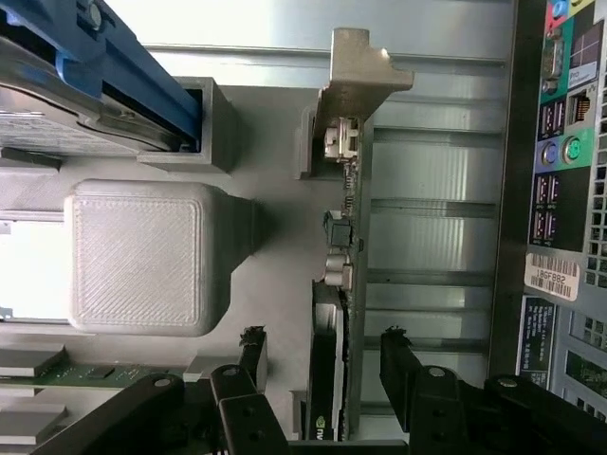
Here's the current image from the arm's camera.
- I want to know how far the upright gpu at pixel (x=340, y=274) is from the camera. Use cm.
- about 14 centimetres
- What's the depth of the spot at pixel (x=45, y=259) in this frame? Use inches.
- about 8 inches
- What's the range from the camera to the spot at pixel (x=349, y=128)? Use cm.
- about 13 centimetres
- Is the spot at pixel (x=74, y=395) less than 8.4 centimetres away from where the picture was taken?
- no
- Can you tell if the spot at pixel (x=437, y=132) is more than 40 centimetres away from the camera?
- no
